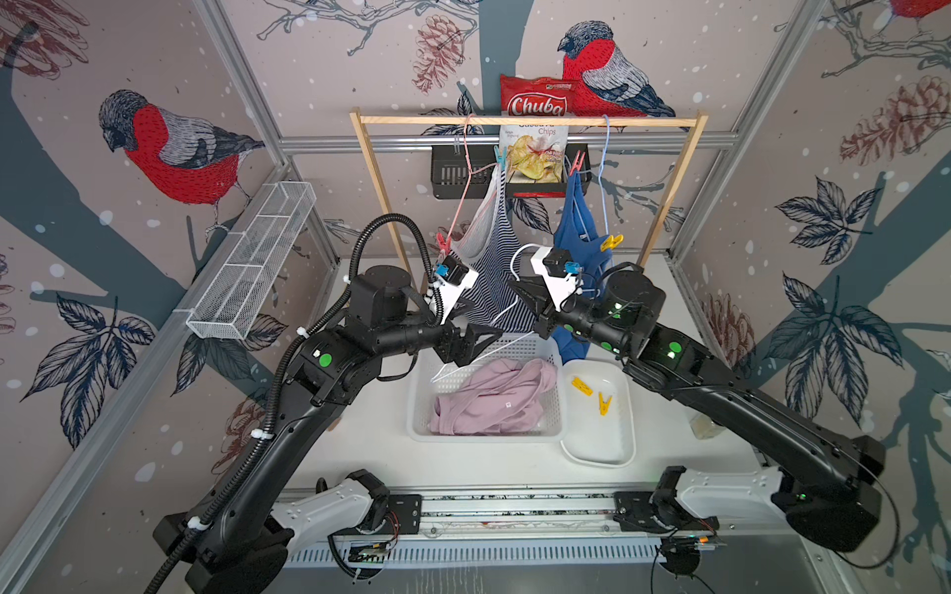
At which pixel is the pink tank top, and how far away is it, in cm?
(506, 393), 86.1 cm
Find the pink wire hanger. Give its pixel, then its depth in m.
(468, 176), 0.697 m
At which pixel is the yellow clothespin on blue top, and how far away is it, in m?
(611, 244), 0.642 m
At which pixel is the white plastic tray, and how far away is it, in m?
(596, 394), 0.918 m
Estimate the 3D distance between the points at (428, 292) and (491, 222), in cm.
41.7
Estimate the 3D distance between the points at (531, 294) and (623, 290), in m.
0.141
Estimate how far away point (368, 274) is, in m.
0.447
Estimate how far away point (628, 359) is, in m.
0.472
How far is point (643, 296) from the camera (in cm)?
44.0
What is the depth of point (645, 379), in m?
0.463
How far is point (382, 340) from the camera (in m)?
0.472
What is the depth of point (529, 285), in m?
0.564
